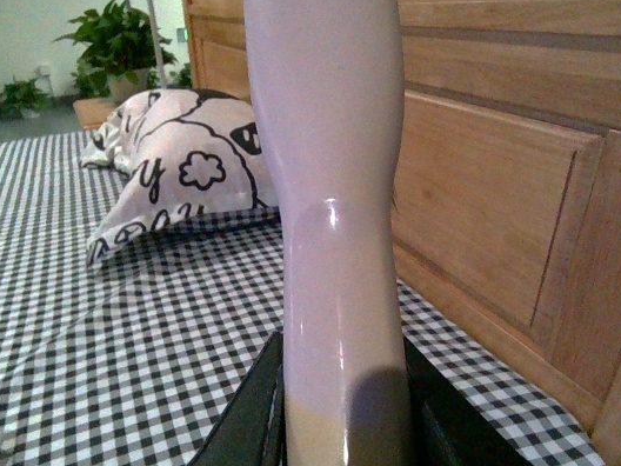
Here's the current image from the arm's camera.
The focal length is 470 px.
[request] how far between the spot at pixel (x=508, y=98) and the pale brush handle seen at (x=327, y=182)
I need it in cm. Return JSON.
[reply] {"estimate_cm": 41.7}
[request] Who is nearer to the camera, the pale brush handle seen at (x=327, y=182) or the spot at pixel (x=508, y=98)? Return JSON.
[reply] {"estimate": "pale brush handle seen at (x=327, y=182)"}
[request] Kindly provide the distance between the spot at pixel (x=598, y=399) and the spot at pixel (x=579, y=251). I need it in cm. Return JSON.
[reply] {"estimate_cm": 13.3}
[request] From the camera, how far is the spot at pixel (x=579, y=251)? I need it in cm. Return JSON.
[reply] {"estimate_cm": 40.9}
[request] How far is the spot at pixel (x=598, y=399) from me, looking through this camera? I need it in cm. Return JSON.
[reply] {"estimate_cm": 41.3}
